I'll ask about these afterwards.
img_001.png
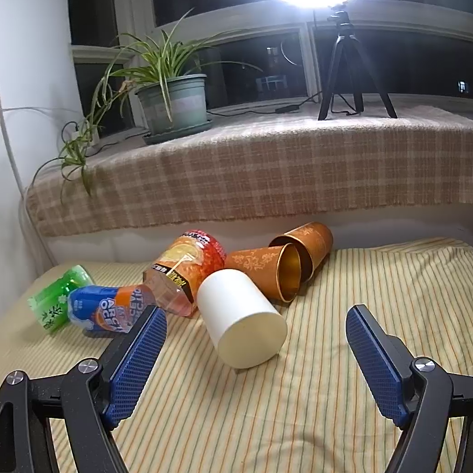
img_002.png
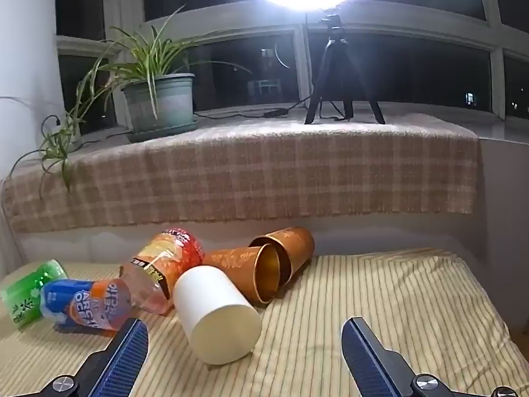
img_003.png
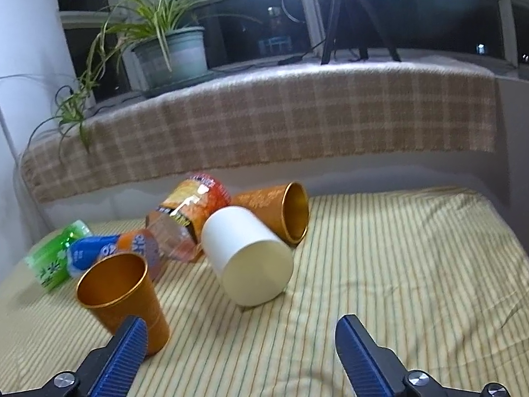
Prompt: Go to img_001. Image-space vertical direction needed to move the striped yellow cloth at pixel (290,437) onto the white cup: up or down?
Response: up

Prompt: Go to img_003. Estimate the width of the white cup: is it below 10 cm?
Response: yes

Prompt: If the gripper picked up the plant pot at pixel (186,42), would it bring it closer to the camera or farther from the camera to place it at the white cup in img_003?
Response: closer

